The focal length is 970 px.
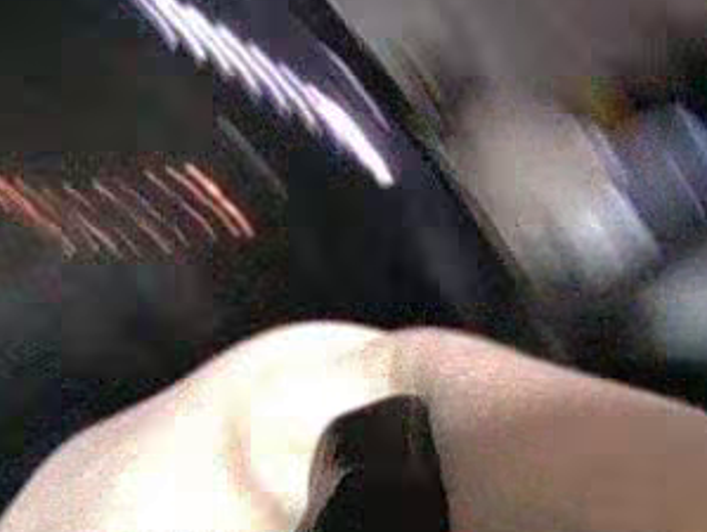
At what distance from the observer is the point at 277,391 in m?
0.11

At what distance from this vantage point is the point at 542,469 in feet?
0.23

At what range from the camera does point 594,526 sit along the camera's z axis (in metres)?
0.06

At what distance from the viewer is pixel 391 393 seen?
9.6 centimetres

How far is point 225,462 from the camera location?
10.0 centimetres

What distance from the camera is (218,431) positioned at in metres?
0.11

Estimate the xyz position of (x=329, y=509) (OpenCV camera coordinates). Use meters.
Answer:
(-0.002, 0.019, 0.074)

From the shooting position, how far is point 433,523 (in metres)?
0.07

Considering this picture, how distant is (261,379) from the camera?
11.3 cm

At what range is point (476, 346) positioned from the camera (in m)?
0.10

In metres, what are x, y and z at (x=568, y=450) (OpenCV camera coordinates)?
(0.016, 0.014, 0.070)
